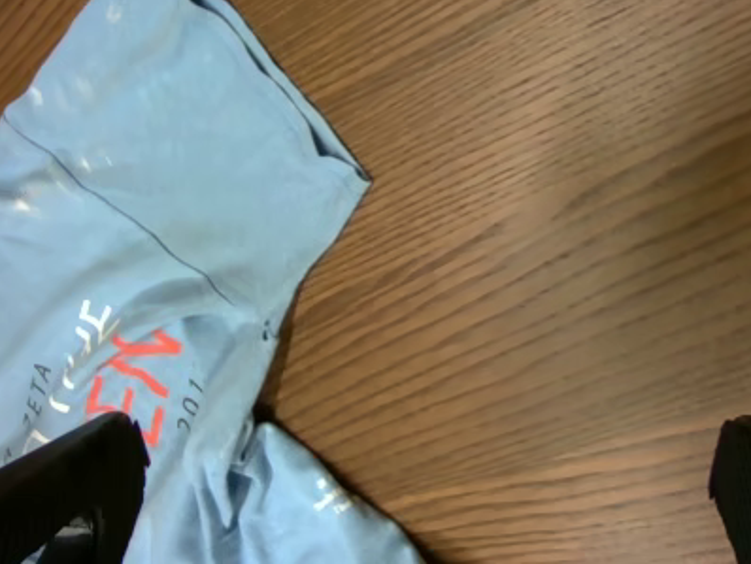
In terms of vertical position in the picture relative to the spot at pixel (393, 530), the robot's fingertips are further up.
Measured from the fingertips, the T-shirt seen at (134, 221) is 33 centimeters away.
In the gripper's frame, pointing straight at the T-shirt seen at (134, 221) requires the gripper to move down.
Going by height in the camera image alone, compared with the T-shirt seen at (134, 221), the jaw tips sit lower.
